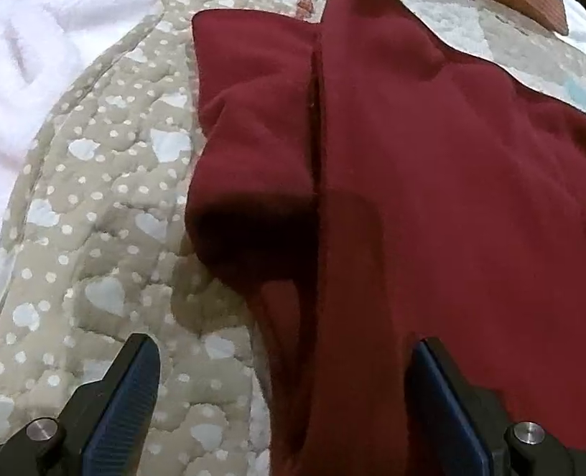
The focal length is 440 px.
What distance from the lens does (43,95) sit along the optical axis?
0.524 ft

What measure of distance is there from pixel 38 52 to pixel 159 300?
13.8cm

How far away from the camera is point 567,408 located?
121 millimetres

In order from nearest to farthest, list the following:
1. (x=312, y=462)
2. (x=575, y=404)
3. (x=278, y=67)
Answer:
(x=312, y=462) → (x=575, y=404) → (x=278, y=67)

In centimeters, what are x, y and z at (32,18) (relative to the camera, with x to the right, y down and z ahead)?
(-13.5, -11.5, 18.1)

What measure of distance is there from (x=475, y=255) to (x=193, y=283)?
0.301 ft

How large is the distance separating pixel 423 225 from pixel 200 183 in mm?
66

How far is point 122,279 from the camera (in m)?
0.132

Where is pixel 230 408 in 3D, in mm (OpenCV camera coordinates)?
(-18, 50, 123)

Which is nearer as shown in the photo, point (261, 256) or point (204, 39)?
point (261, 256)

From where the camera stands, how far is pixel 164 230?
14.8cm

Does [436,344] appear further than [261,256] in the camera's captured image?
No

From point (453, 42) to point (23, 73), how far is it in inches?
12.41

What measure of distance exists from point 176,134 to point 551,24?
0.558 meters

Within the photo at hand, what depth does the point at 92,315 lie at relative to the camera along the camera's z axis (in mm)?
122

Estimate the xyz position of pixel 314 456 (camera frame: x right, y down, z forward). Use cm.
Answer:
(0.5, 5.1, 9.5)

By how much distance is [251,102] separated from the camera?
14.3 centimetres

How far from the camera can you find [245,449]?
117 millimetres

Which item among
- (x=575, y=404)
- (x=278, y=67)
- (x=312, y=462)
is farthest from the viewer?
(x=278, y=67)

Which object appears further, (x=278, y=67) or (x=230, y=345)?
(x=278, y=67)

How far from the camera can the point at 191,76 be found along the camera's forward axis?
194 millimetres

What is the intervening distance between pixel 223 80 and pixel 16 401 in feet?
0.441

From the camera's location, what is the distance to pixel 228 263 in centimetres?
13.9
